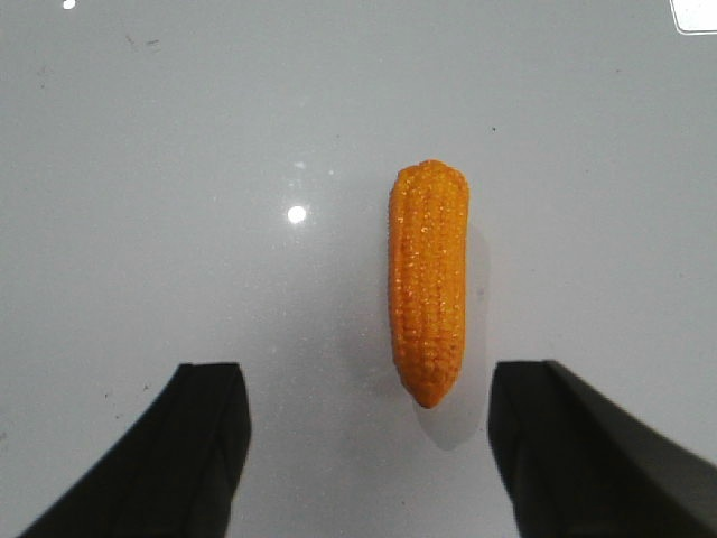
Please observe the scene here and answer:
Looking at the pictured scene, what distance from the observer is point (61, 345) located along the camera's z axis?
336 mm

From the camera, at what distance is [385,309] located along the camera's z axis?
12.66 inches

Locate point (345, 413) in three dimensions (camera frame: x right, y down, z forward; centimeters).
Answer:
(-0.5, 8.5, 29.8)

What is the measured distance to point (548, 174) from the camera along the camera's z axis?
34.8 cm

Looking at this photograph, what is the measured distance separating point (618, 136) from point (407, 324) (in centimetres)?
19.8

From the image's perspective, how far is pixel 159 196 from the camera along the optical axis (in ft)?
1.24

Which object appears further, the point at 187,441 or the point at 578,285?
the point at 578,285

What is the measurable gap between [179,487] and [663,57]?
16.34 inches

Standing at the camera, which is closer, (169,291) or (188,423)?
(188,423)

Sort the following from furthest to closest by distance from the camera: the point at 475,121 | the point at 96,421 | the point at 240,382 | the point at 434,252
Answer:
the point at 475,121
the point at 96,421
the point at 434,252
the point at 240,382

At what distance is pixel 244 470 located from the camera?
0.956 ft

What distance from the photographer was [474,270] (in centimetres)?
32.5

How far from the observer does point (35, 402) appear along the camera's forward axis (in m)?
0.32

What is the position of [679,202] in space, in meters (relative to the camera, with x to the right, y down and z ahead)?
(0.192, -0.032, 0.329)

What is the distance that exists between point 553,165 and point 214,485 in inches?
12.42

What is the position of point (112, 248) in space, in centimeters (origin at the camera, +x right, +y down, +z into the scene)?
(-15.8, -0.5, 36.3)

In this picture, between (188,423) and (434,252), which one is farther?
(434,252)

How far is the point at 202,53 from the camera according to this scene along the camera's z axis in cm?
43.6

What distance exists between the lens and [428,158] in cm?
36.5

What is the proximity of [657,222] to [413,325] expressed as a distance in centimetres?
16.7

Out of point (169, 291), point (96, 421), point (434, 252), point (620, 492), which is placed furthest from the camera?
point (169, 291)

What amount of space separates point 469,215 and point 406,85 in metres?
0.12

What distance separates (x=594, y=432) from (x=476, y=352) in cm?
22.2
